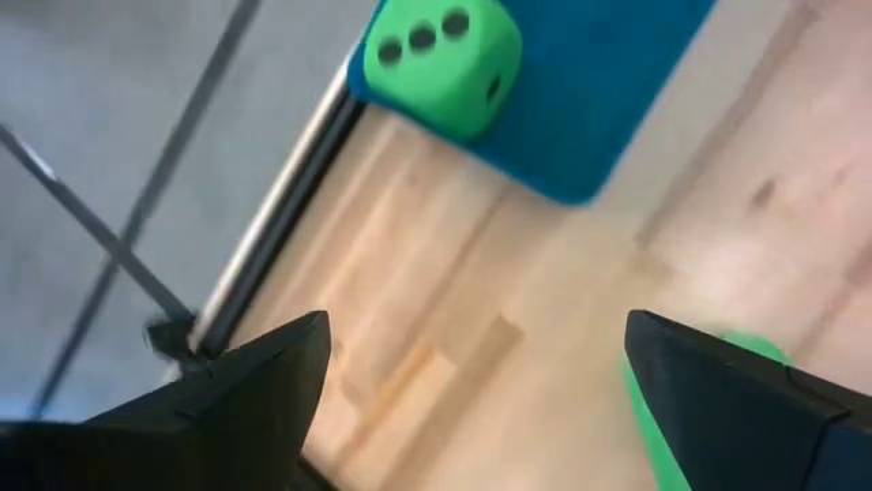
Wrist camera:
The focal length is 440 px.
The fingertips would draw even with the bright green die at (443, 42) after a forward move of 18.8 cm.
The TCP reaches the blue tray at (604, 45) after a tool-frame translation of 10.4 cm to the right, 8.5 cm up and 24.1 cm forward.
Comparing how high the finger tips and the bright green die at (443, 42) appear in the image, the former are lower.
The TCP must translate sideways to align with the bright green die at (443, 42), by 0.9 cm to the left.
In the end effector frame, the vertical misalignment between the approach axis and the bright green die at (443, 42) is 8.1 cm up.
